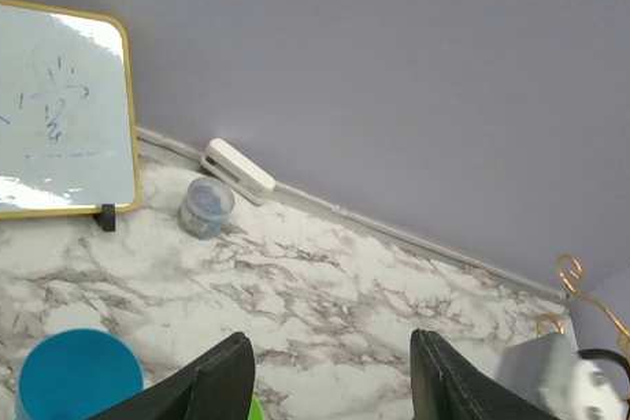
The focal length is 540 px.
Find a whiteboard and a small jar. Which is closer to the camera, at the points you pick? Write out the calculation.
Whiteboard: at (17, 104), depth ≈ 53.5 cm
Small jar: at (206, 207), depth ≈ 64.8 cm
Comparison: 53.5 < 64.8
Closer to the camera: whiteboard
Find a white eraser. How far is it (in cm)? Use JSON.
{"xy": [238, 168], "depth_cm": 72.4}
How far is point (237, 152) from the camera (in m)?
0.733
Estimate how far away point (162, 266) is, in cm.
63.3
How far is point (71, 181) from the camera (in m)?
0.574
